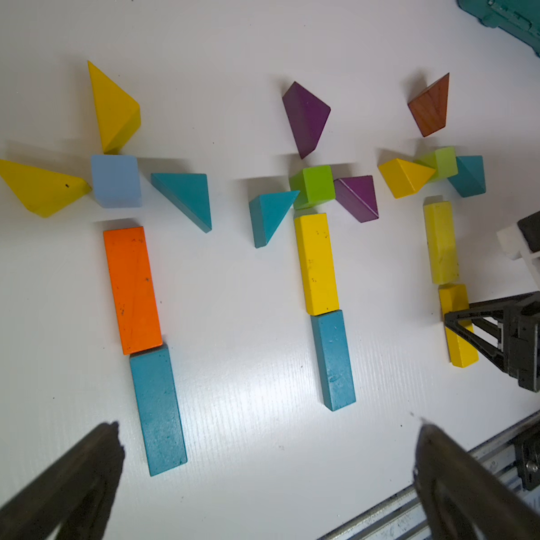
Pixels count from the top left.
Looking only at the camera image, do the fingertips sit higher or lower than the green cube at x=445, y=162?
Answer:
lower
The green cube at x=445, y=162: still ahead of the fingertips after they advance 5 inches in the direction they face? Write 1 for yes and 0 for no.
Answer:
1
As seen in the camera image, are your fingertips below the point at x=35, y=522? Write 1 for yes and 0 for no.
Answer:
0
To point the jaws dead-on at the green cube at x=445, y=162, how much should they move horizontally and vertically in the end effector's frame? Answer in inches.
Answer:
7.6 right, then 1.4 up
